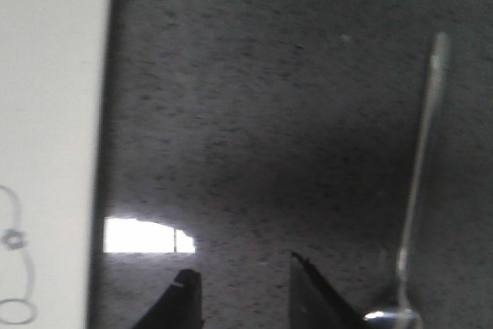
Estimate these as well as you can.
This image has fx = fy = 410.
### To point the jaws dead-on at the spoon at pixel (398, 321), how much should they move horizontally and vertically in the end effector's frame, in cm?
It's 8.3 cm right and 8.0 cm down.

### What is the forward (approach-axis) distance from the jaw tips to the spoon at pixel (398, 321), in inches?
Estimated 3.6 in.

